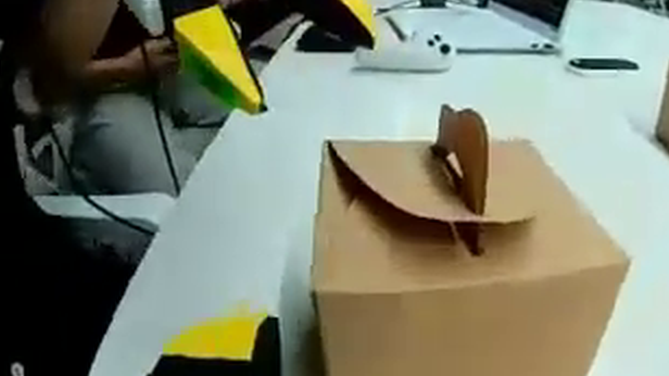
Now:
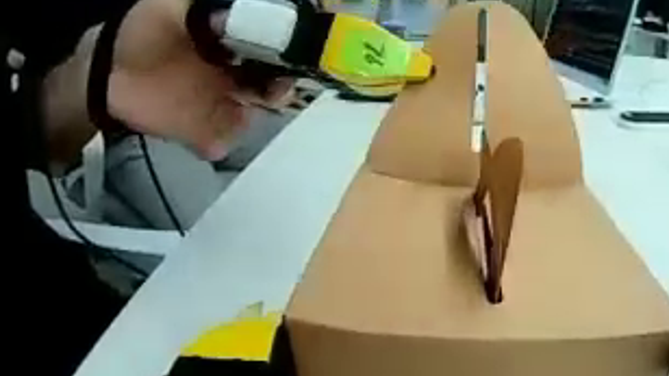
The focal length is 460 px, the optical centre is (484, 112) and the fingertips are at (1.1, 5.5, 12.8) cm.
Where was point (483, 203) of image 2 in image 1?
[450, 160]
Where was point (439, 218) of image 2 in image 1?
[414, 176]
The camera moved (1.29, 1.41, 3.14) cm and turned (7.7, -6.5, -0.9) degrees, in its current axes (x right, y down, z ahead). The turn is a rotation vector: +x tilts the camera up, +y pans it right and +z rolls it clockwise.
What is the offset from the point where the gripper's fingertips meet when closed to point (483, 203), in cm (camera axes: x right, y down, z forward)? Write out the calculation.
Match in image 1: (450, 160)
Lens distortion: small
Without the rotation = (450, 160) rotated by (-7.7, 6.5, 0.9) degrees = (501, 224)
Parallax in y = 224 - 203 = 21 px
Pixels from centre = 224 - 112 = 112 px
Depth = (focal length × move down - pixels from centre × move ahead) / parallax = (460 × 1.41 - 112 × 3.14) / 21 = (648.6 - 351.68) / 21 = 296.92 / 21 = 14.1 cm
Right of the camera = (x - centre x) × depth / focal length = (483 - 484) × 14.1 / 460 = 0.0 cm
Down from the camera = (y - centre y) × depth / focal length = (203 - 112) × 14.1 / 460 = 2.8 cm
Offset = (right, down, depth) - fingertips = (0.0, 2.8, 14.1) - (1.1, 5.5, 12.8) = (-1.1, -2.7, 1.3) cm
If I closed now, would that point be between the fingertips? no
